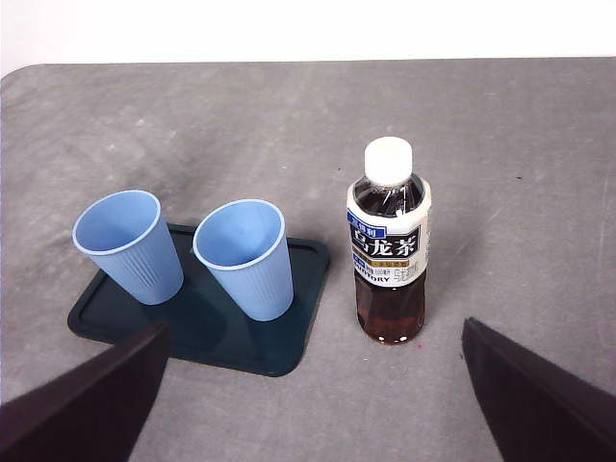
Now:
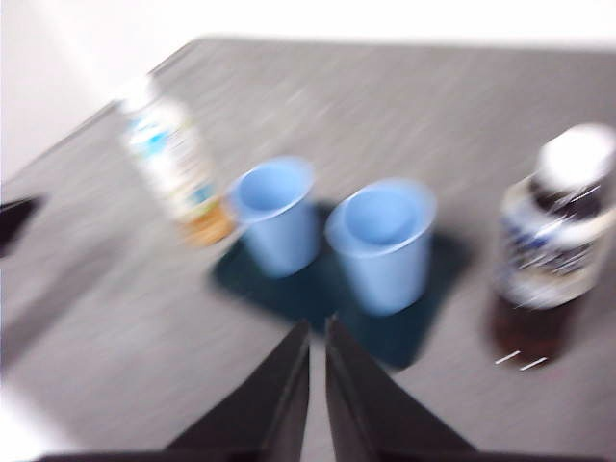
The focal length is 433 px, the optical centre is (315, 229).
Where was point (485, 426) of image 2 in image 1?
[367, 410]
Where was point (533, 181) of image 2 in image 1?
[365, 180]
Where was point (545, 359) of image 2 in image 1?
[407, 336]
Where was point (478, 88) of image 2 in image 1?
[319, 100]
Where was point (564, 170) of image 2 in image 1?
[381, 170]
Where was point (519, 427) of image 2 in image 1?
[395, 403]
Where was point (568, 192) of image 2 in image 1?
[390, 188]
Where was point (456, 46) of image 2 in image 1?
[295, 63]
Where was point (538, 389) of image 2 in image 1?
[406, 364]
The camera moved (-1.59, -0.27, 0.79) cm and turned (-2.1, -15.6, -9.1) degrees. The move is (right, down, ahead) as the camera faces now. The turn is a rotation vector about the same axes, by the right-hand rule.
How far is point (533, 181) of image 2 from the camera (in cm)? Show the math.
In image 1: (365, 180)
Lens distortion: small
With the camera's turn undone = (365, 180) rotated by (2.1, 15.6, 9.1) degrees = (501, 179)
Shift in x = 501 - 533 = -32 px
Pixels from centre = 501 - 315 = 186 px
Depth = (focal length * move right - pixels from centre * move ahead) / shift = (433 * (-1.59) - 186 * 0.79) / (-32) = (-688.47 - 146.94) / (-32) = -835.41 / (-32) = 26.1 cm
